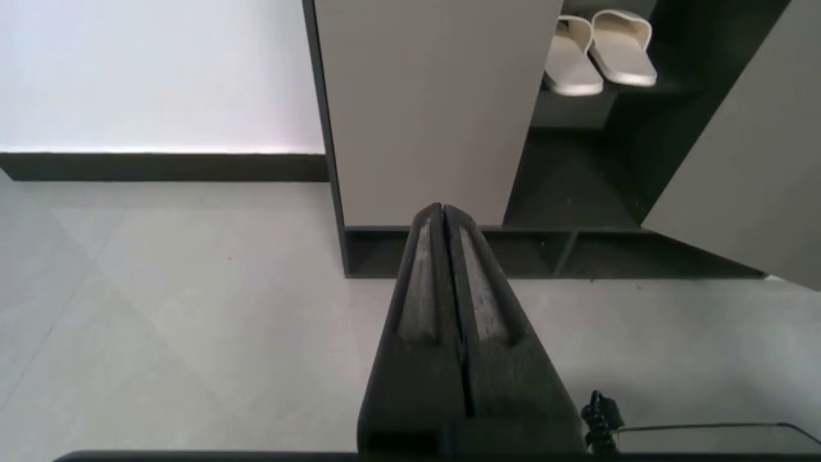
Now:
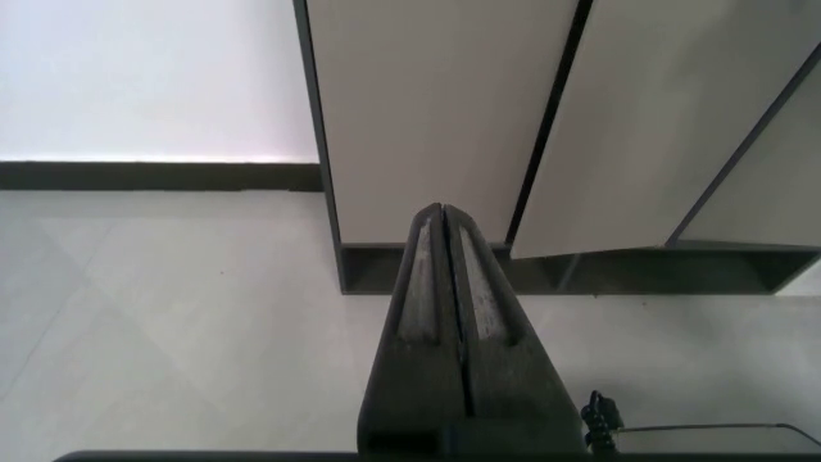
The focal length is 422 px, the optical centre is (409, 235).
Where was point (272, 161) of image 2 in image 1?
[277, 152]
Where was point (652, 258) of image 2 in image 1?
[646, 245]
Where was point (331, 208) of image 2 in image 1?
[336, 196]
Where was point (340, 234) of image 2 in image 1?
[344, 218]
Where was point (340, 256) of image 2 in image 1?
[344, 240]
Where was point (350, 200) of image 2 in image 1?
[354, 185]
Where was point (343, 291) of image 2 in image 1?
[346, 275]
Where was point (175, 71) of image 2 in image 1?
[183, 63]
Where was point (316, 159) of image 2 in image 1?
[321, 150]
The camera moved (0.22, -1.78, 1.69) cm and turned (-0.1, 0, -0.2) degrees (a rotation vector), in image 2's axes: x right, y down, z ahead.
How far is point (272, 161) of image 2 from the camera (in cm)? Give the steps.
Match in image 1: (277, 152)
Lens distortion: small
Without the rotation = (277, 152) rotated by (0.1, 0, 0.2) degrees = (277, 151)
Shift in y = 151 - 161 = -10 px
Pixels from centre = 151 - 235 = -84 px
Depth = (focal length · move down - pixels from centre · move ahead) / shift = (422 · (-1.78) - (-84) · 1.69) / (-10) = (-751.16 - (-141.96)) / (-10) = -609.2 / (-10) = 60.9 cm
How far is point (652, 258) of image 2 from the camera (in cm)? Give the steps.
Match in image 1: (646, 245)
Lens distortion: small
Without the rotation = (646, 245) rotated by (0.1, 0, 0.2) degrees = (646, 245)
Shift in y = 245 - 258 = -13 px
Pixels from centre = 245 - 235 = 10 px
Depth = (focal length · move down - pixels from centre · move ahead) / shift = (422 · (-1.78) - 10 · 1.69) / (-13) = (-751.16 - 16.9) / (-13) = -768.06 / (-13) = 59.1 cm
